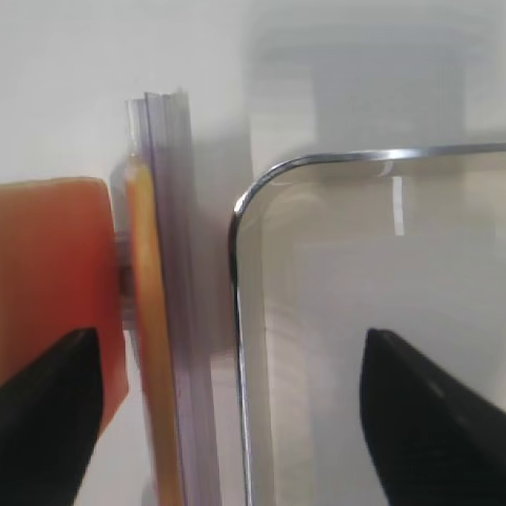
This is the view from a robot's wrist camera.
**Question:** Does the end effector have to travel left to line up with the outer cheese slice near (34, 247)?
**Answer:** yes

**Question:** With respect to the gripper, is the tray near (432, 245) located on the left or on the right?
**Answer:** right

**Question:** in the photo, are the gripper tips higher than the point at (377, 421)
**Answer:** yes

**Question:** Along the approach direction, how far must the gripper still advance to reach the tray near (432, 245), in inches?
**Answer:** about 3 inches

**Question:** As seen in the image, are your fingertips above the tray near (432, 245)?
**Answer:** no

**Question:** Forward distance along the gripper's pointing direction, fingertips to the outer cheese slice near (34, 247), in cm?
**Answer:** about 1 centimeter

